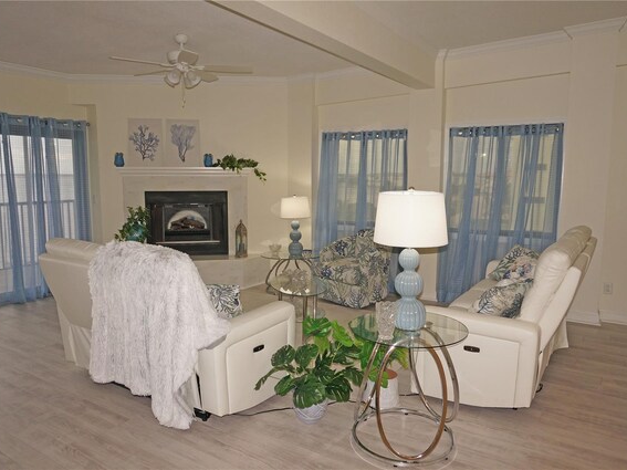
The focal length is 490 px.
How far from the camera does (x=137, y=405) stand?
331 centimetres

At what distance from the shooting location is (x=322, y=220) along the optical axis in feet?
22.1

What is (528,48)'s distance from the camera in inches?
197

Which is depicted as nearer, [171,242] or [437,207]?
[437,207]

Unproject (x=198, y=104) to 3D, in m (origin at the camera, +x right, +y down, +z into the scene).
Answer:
(-1.59, -1.80, 6.74)

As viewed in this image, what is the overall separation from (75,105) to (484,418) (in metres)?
6.32

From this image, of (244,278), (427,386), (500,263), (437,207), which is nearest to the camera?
(437,207)

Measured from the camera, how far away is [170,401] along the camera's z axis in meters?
2.92

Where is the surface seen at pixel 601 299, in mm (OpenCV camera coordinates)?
(2982, 665, 5005)

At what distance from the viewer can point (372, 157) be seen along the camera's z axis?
20.5 feet

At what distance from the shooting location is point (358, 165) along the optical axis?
6.40 meters

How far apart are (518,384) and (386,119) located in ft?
13.0

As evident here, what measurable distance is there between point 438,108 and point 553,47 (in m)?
1.29

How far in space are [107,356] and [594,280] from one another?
4499 mm

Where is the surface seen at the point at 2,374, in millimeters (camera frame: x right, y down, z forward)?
(-2422, 1086, 3824)

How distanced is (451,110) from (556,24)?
4.56 feet

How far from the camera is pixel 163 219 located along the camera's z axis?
22.2ft

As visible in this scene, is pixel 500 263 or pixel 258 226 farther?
pixel 258 226

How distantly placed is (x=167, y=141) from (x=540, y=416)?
5.59 meters

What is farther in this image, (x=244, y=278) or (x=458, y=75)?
(x=244, y=278)

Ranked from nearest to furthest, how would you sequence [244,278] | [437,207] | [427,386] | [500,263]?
[437,207]
[427,386]
[500,263]
[244,278]

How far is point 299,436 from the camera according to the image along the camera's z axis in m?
2.91

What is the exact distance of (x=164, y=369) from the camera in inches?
115
